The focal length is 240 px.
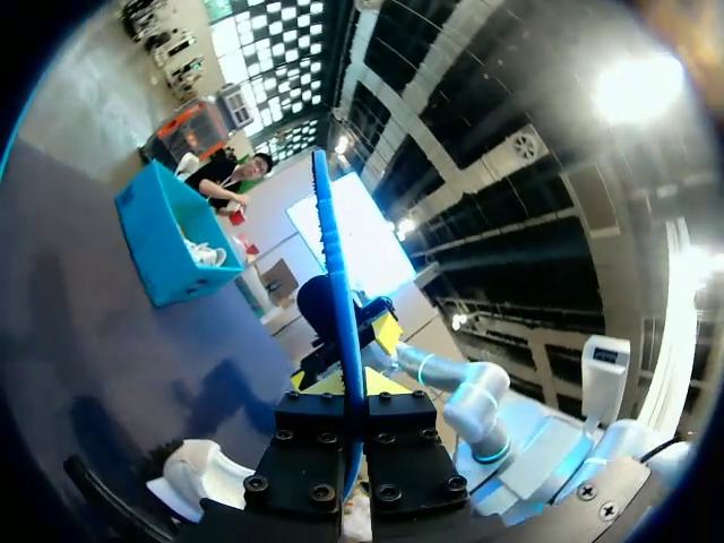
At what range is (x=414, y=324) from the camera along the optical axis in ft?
7.376

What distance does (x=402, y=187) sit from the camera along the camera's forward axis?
6006 millimetres

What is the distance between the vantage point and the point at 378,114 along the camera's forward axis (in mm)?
4802

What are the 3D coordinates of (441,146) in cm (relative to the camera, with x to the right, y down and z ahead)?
(157.9, -252.1, 395.4)

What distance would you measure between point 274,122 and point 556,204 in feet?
22.994

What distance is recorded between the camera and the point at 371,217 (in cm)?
186.4

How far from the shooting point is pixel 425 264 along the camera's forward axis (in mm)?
6983

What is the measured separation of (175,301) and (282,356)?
2.118ft

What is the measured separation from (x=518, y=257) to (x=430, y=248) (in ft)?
9.540

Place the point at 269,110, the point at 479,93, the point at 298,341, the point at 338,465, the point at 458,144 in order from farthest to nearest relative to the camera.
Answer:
1. the point at 269,110
2. the point at 458,144
3. the point at 479,93
4. the point at 298,341
5. the point at 338,465

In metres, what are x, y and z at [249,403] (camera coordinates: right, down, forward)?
(-0.275, 0.314, 0.489)

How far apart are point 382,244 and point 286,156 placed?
6.508m

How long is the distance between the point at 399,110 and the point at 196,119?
3.902 metres

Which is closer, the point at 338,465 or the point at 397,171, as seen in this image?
the point at 338,465

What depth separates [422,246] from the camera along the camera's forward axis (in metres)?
6.950

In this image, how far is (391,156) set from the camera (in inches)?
212.78

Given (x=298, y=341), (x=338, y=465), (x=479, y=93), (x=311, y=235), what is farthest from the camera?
(x=479, y=93)

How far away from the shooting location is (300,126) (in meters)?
6.089

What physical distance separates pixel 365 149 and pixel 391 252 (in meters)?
5.419

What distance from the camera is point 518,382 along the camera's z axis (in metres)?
5.337

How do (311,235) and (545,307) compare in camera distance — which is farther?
(545,307)

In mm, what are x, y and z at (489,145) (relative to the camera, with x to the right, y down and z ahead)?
(2184, -2224, 3177)

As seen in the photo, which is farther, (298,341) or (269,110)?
(269,110)
